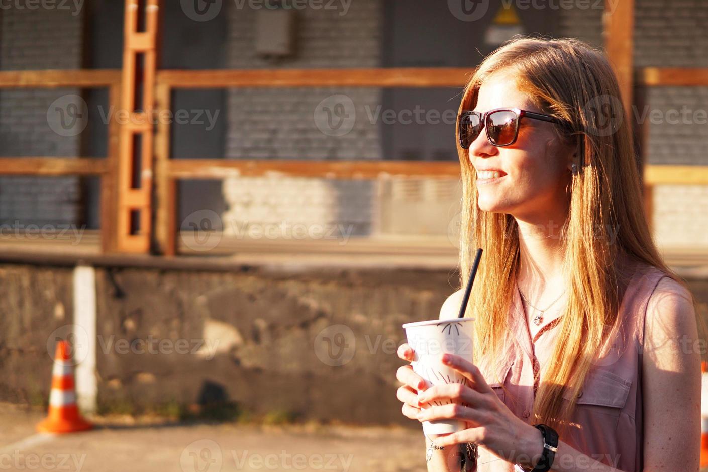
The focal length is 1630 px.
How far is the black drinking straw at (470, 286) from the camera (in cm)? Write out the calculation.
Endpoints: (480, 248), (459, 318)
Actual size ~ 15.6 cm
Size in pixels = sqrt((480 - 459)**2 + (318 - 248)**2) = 73 px
Depth = focal length * actual size / size in pixels = 1630 * 15.6 / 73 = 348.3 cm
